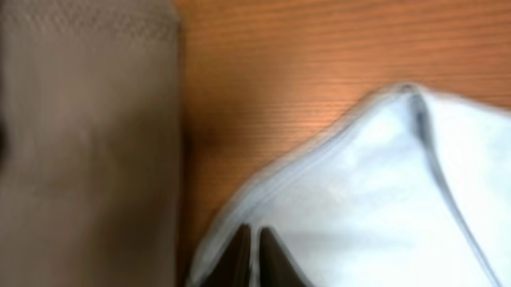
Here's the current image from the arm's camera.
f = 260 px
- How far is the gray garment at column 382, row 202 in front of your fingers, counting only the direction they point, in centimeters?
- 4 cm
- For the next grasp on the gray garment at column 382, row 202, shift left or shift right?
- Right
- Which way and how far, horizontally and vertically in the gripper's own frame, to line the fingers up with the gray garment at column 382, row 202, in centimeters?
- Right: 7 cm / down: 2 cm
